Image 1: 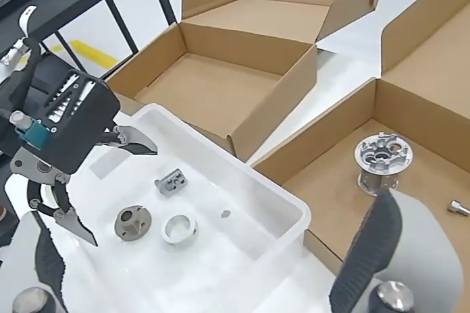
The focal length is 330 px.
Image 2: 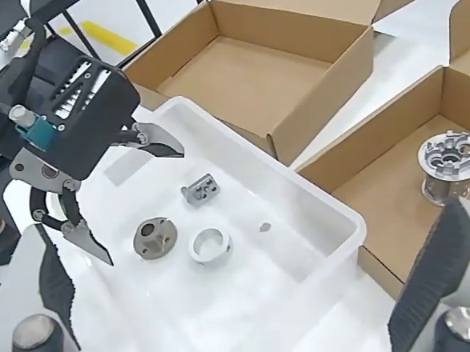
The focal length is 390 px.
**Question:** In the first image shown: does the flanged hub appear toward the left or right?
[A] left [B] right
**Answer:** A

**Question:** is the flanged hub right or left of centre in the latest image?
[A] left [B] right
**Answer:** A

